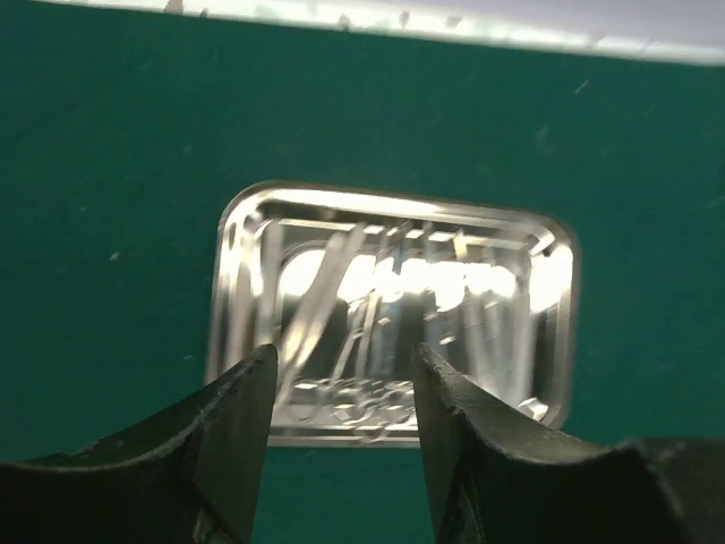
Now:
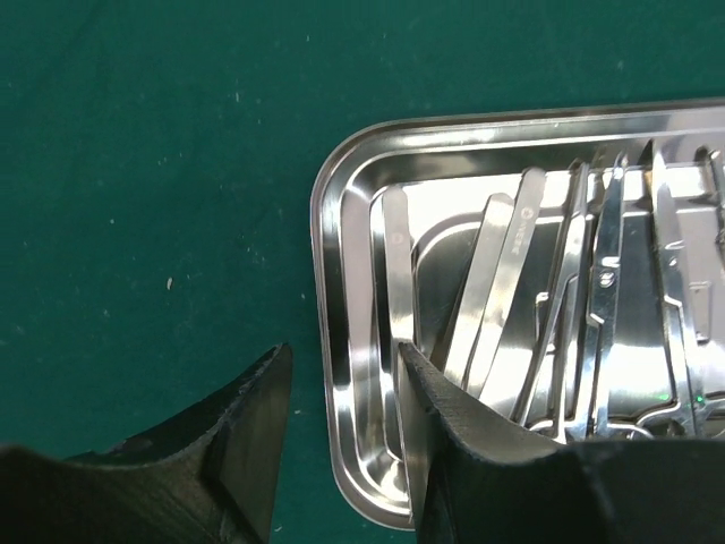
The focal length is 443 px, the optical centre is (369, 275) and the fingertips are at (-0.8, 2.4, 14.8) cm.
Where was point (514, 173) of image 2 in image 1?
[347, 224]
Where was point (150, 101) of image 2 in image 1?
[126, 140]
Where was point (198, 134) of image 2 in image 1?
[156, 166]
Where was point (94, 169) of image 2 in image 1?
[77, 173]
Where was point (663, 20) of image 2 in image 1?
[440, 155]
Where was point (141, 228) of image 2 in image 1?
[102, 217]
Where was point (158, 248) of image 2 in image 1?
[111, 232]
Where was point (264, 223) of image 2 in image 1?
[188, 229]
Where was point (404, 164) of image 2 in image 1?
[283, 207]
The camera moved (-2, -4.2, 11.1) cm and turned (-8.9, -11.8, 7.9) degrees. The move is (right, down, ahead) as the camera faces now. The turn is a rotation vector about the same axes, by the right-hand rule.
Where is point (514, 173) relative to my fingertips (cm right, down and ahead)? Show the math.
Match in image 1: (347, 224)
Lens distortion: small
With the camera's turn undone = (347, 224) rotated by (8.9, 11.8, -7.9) degrees = (427, 149)
Disparity in x = 427 - 514 = -87 px
Pixels from centre = 427 - 369 = 58 px
Depth = (focal length × move right - pixels from centre × move ahead) / disparity = (443 × (-2) - 58 × 11.1) / (-87) = (-886 - 643.8) / (-87) = -1529.8 / (-87) = 17.6 cm
Right of the camera = (x - centre x) × depth / focal length = (514 - 369) × 17.6 / 443 = 5.8 cm
Down from the camera = (y - centre y) × depth / focal length = (173 - 275) × 17.6 / 443 = -4.1 cm
Offset = (right, down, depth) - fingertips = (5.8, -4.1, 17.6) - (-0.8, 2.4, 14.8) = (6.6, -6.5, 2.8) cm
Between the fingers? no
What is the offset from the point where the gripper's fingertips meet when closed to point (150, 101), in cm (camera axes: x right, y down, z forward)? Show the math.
Match in image 1: (126, 140)
Lens distortion: small
With the camera's turn undone = (126, 140) rotated by (8.9, 11.8, -7.9) degrees = (205, 105)
Disparity in x = 205 - 150 = 55 px
Pixels from centre = 205 - 369 = -164 px
Depth = (focal length × move right - pixels from centre × move ahead) / disparity = (443 × (-2) - (-164) × 11.1) / 55 = (-886 - (-1820.4)) / 55 = 934.4 / 55 = 17.0 cm
Right of the camera ≈ -8.5 cm
Down from the camera ≈ -6.8 cm
Offset = (right, down, depth) - fingertips = (-8.5, -6.8, 17.0) - (-0.8, 2.4, 14.8) = (-7.7, -9.2, 2.2) cm
Between the fingers? no
